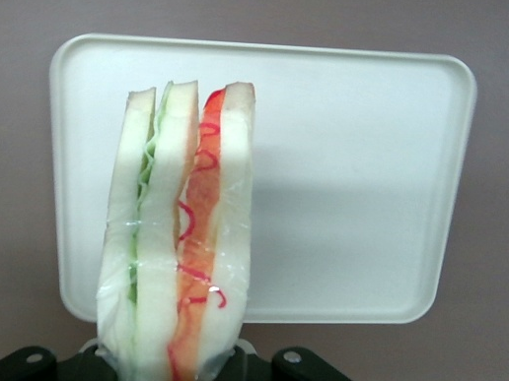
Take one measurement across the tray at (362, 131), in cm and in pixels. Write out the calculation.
True size ≈ 27.1 cm
Edge pixels: (261, 322), (263, 45)
Size in the image = √((263 − 261)² + (322 − 45)²) = 277 px
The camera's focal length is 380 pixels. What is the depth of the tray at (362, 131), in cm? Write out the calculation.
Distance from the camera = focal length × true size ÷ size in the image = 380 × 27.1 ÷ 277 = 37.2 cm
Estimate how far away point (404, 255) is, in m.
0.392
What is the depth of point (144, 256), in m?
0.127
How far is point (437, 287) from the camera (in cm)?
39.9
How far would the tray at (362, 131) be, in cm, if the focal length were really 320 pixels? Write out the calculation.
Distance from the camera = focal length × true size ÷ size in the image = 320 × 27.1 ÷ 277 = 31.3 cm
